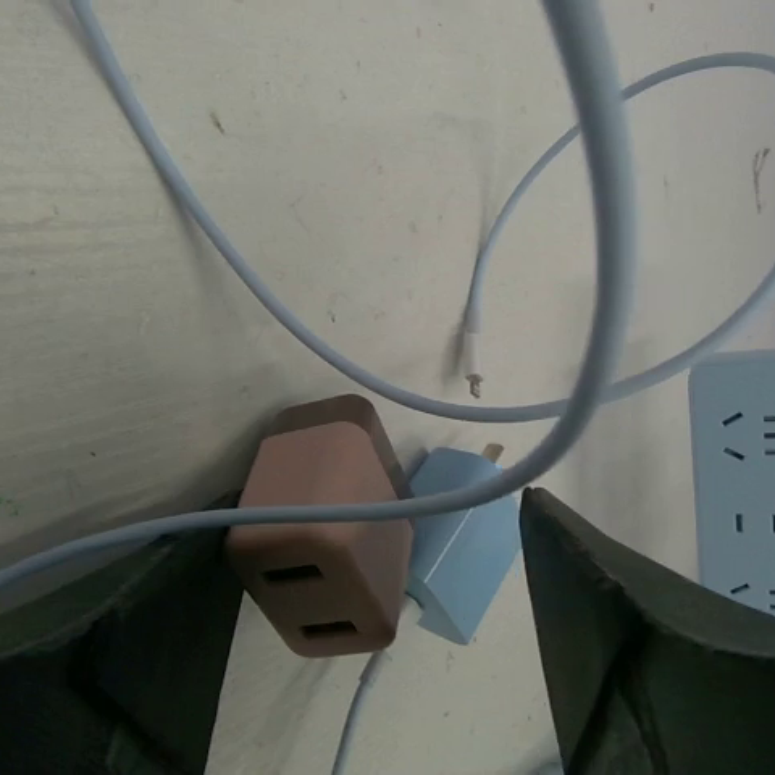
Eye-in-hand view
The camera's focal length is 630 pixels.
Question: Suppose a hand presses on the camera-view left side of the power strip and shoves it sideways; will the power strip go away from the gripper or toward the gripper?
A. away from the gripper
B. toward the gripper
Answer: A

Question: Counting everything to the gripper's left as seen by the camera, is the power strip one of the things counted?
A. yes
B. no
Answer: B

